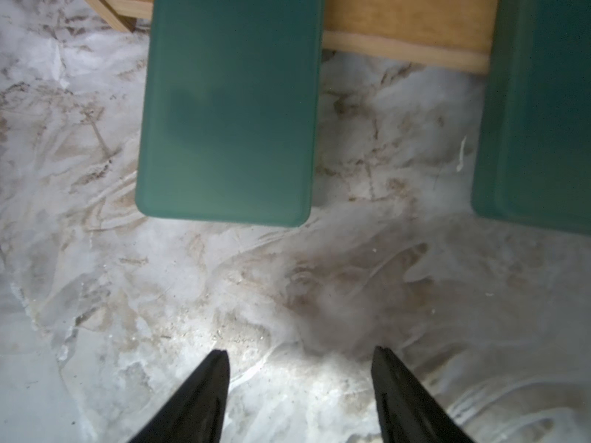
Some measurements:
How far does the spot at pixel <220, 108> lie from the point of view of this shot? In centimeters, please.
10.3 centimeters
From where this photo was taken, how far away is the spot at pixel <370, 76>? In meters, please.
0.137 meters
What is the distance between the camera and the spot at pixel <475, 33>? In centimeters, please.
11.1 centimeters
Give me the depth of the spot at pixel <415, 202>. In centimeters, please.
12.9 centimeters
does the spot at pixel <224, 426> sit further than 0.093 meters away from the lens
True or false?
true
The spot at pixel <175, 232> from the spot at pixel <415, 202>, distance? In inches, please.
5.3 inches
